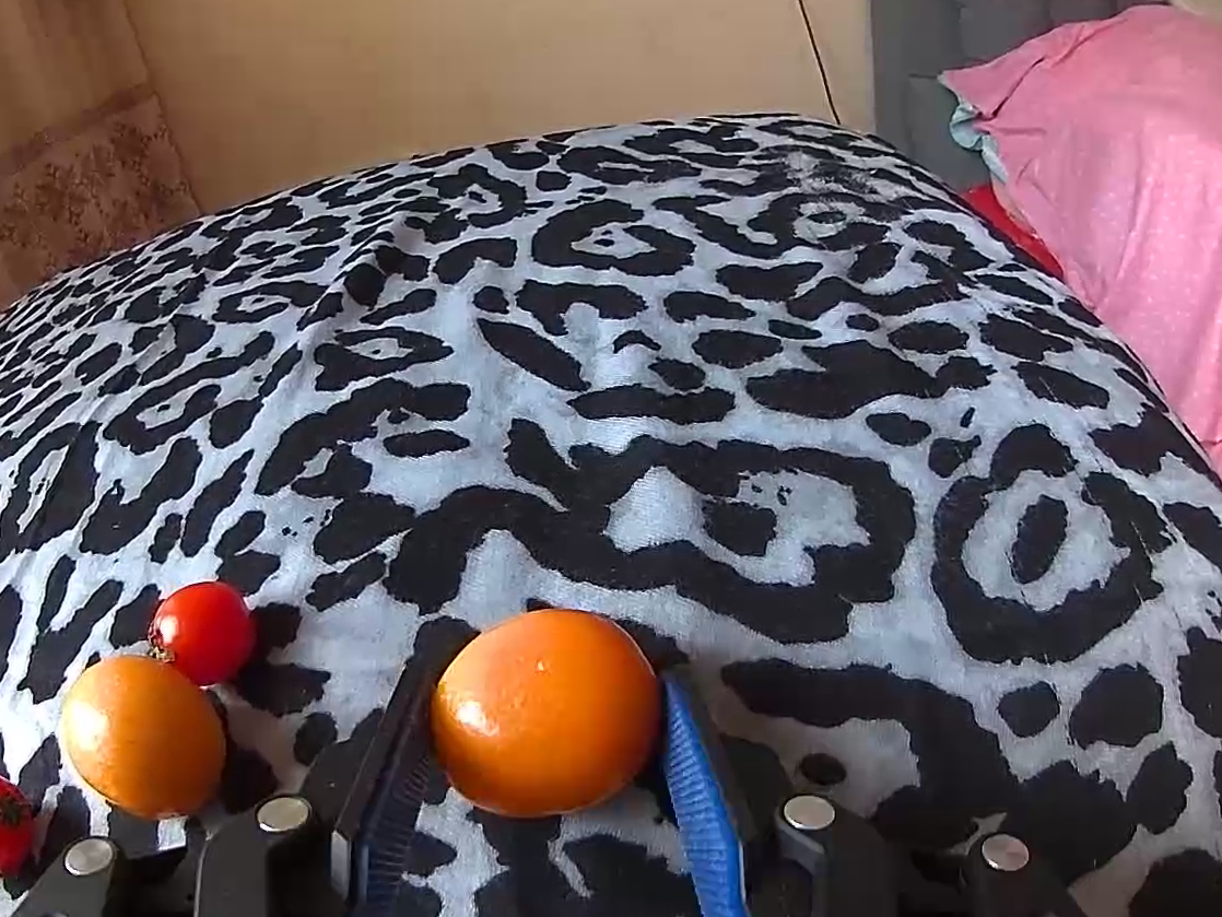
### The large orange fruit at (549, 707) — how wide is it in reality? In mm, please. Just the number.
39

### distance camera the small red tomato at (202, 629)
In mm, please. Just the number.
147

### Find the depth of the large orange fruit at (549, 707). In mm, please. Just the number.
104

